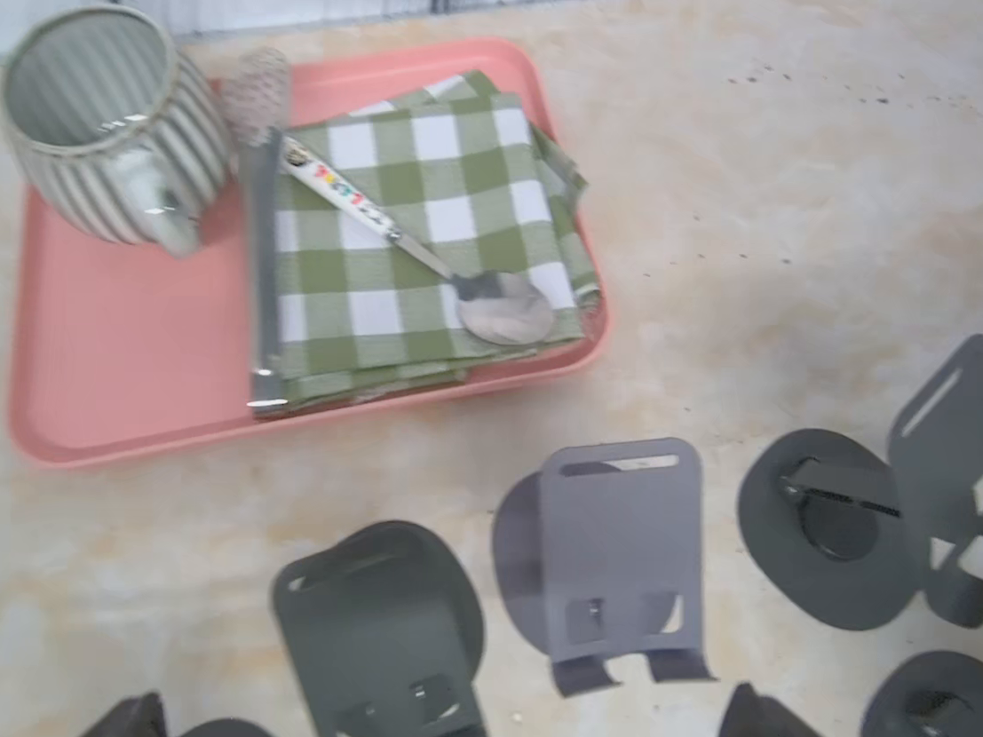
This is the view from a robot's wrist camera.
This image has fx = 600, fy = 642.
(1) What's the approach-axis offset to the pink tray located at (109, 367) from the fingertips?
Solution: 21.1 cm
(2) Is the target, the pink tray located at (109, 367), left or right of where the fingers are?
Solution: left
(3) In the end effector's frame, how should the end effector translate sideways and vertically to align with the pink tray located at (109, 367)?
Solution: left 16.3 cm, down 4.5 cm
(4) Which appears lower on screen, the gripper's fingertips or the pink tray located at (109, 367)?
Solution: the gripper's fingertips
